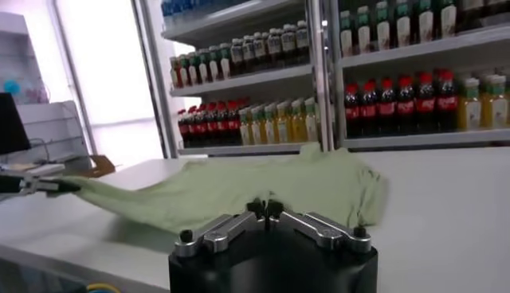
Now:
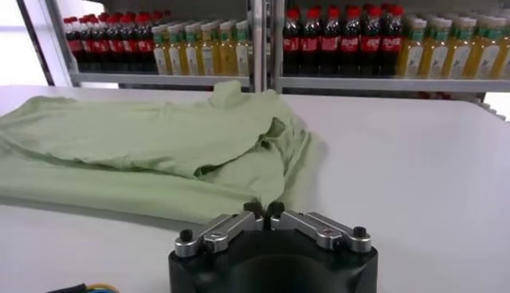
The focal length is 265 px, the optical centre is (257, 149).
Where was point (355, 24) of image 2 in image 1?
[409, 90]
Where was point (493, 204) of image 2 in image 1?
out of view
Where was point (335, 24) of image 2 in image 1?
[390, 92]
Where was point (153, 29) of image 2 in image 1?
[240, 111]
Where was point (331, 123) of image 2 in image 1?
[388, 170]
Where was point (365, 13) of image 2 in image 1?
[417, 80]
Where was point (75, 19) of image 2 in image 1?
[184, 110]
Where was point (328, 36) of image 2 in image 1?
[385, 102]
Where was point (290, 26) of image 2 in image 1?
[350, 98]
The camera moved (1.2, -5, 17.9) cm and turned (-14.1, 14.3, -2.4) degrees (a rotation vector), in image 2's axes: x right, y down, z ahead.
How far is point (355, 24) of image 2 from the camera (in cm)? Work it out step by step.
Same point in image 1: (409, 90)
Lens distortion: small
With the camera's turn undone = (409, 90) rotated by (14.1, -14.3, 2.4) degrees = (342, 32)
Shift in x = 342 − 355 = -13 px
Pixels from centre = 342 − 257 = 85 px
Depth = (focal length × move right − pixels from centre × move ahead) ÷ shift = (265 × 1.2 − 85 × 17.9) ÷ (-13) = (318 − 1521.5) ÷ (-13) = -1203.5 ÷ (-13) = 92.6 cm
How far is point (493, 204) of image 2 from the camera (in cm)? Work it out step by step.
Same point in image 1: out of view, so can't triangulate
Depth ≈ 26.7 cm
